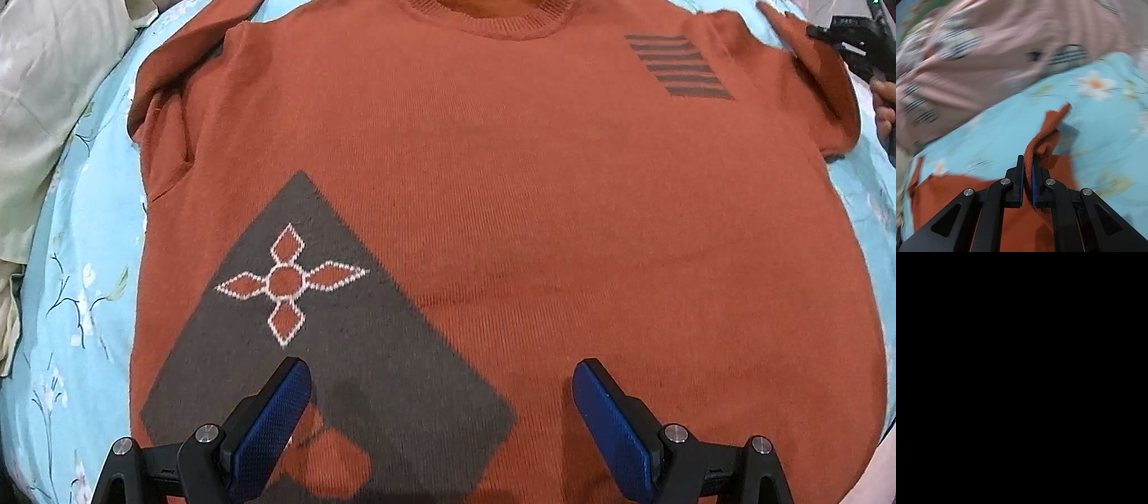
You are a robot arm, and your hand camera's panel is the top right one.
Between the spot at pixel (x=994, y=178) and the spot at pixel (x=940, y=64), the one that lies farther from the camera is the spot at pixel (x=940, y=64).
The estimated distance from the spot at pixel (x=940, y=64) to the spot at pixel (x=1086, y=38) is 43.8 centimeters.
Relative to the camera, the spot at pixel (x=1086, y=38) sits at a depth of 23.3 centimeters.
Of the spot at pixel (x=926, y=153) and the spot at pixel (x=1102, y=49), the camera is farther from the spot at pixel (x=926, y=153).
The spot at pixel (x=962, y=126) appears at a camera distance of 39.1 centimeters.
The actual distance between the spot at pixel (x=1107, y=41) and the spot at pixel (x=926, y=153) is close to 86.1 centimeters.
